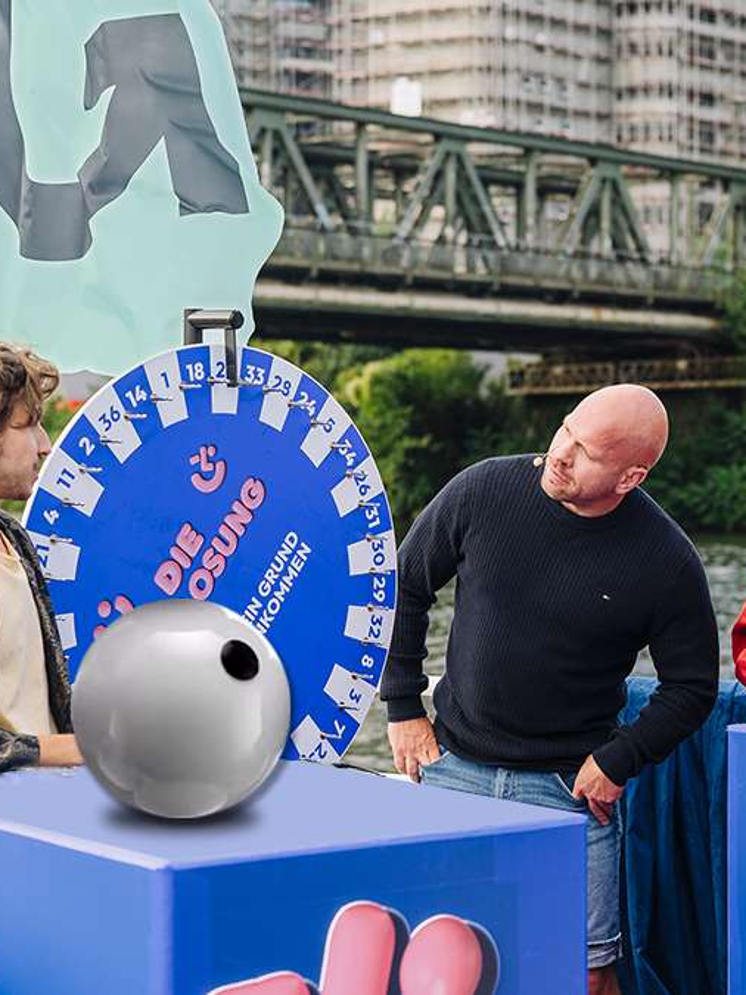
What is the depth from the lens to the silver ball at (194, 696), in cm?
267.0
